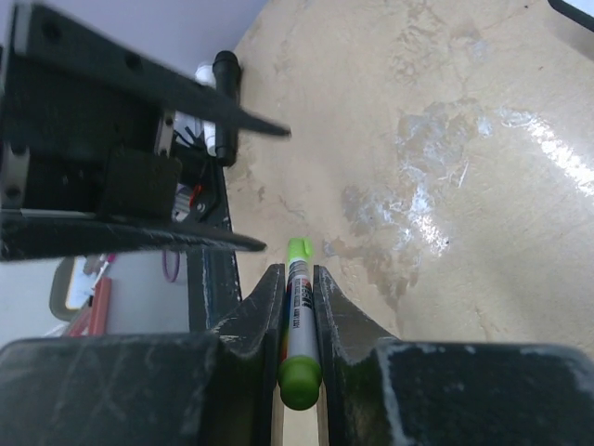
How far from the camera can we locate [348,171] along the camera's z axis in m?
0.365

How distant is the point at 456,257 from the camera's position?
256mm

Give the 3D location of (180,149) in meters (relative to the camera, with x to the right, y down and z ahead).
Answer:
(-0.202, -0.129, 0.593)

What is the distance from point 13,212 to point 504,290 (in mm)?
267

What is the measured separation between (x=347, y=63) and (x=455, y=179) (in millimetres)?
222

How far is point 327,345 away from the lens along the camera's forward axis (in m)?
0.073

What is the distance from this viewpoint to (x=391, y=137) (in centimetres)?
33.5

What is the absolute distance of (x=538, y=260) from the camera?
0.710 feet

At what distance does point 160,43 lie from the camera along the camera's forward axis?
710 mm

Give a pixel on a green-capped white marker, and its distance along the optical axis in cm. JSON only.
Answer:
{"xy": [298, 321], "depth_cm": 9.9}

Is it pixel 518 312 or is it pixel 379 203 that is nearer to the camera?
pixel 518 312

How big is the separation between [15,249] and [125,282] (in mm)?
652

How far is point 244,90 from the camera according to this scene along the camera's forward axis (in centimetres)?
61.7

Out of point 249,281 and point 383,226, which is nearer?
point 383,226

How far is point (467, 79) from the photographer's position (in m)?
0.292

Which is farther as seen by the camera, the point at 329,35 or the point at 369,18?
the point at 329,35

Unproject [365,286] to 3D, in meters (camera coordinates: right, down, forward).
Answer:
(0.051, 0.049, 0.307)

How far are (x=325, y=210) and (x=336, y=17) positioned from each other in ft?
0.899
